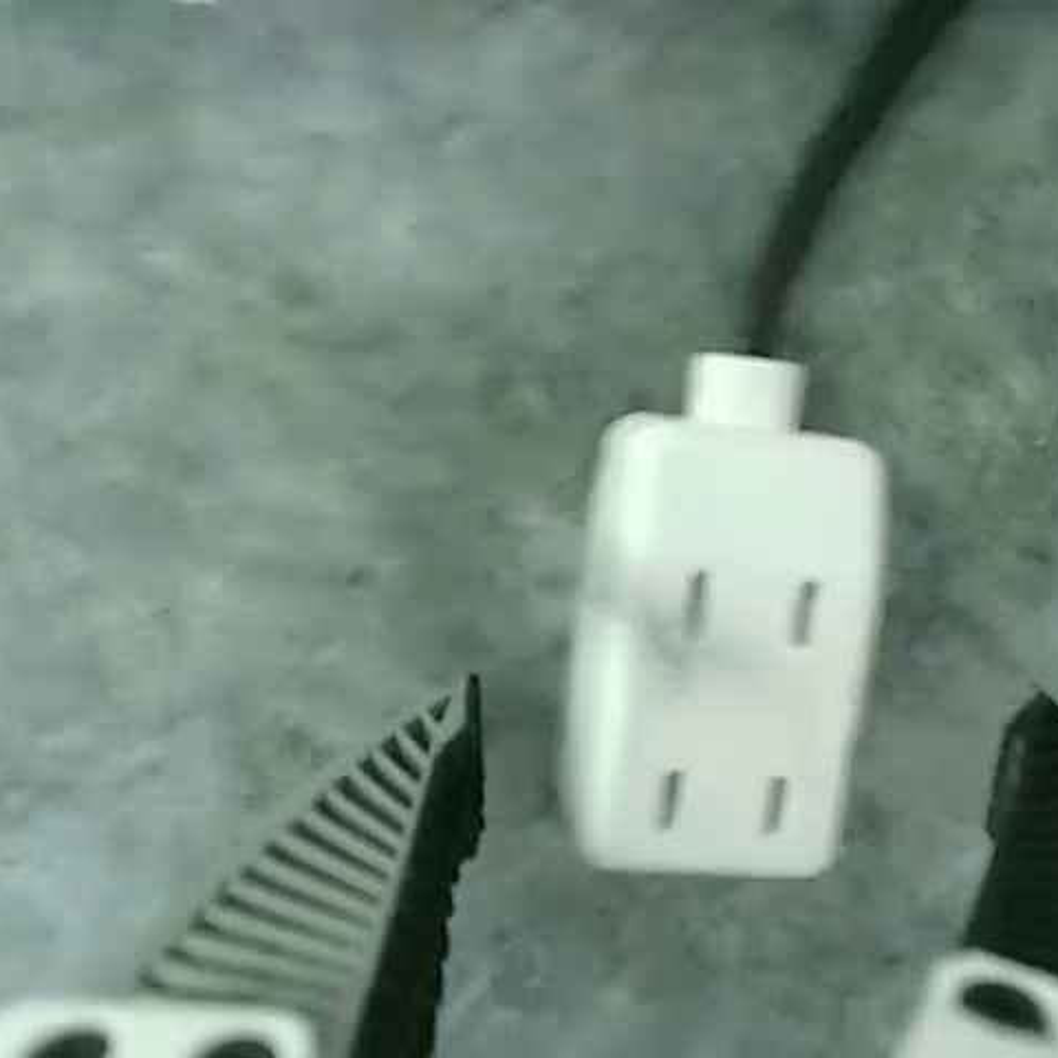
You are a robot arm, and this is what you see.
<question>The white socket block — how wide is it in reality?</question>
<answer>roughly 36 mm</answer>
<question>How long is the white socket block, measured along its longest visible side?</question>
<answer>roughly 59 mm</answer>
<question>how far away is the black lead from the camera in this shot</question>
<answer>roughly 115 mm</answer>
